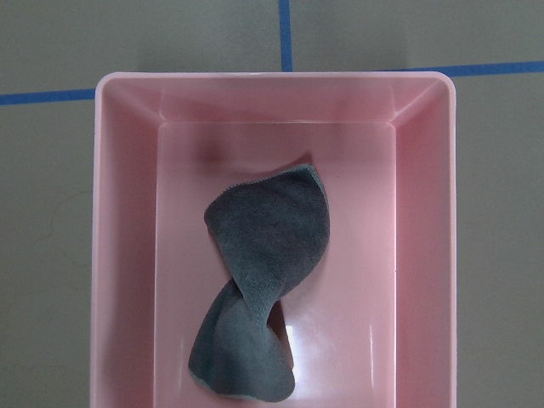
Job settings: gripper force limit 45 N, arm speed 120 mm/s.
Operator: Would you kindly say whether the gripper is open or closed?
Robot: The gripper isn't in view.
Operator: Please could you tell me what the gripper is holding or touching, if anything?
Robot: No gripper can be seen in the photo, so I can't tell whether it is holding or touching anything.
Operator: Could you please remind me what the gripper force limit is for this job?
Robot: The gripper force limit for this job is 45 N.
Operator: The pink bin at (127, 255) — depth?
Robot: Its depth is about 31.5 cm.
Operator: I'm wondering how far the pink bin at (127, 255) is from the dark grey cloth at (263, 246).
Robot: They're about 11.0 cm apart.
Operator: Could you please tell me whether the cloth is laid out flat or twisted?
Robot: The cloth is twisted in the middle.
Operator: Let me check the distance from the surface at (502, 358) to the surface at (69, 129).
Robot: Roughly 46.1 cm in a straight line.
